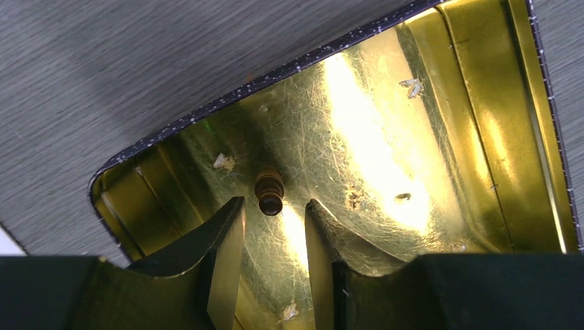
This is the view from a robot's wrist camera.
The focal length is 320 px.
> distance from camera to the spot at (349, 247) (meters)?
0.088
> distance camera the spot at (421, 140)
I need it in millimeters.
175
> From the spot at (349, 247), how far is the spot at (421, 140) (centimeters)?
10.8
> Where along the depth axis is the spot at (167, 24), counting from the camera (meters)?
0.148
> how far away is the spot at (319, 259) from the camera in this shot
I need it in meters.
0.092
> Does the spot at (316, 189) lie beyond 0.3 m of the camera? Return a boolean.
False
